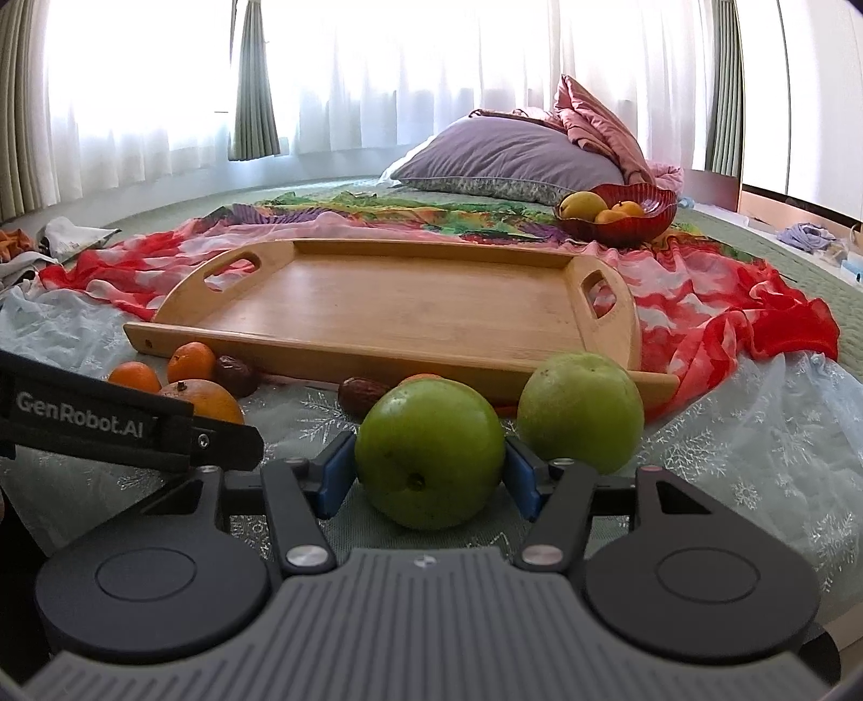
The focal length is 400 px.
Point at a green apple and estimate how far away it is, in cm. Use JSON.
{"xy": [430, 444], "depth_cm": 11.4}
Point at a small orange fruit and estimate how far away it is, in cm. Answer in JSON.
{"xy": [193, 361], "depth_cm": 21.6}
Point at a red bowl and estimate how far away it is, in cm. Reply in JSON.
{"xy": [630, 232], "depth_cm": 53.0}
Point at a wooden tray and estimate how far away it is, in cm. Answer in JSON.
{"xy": [324, 310], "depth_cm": 31.2}
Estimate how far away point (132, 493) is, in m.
0.144
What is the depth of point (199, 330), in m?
0.239
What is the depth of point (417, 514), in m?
0.118
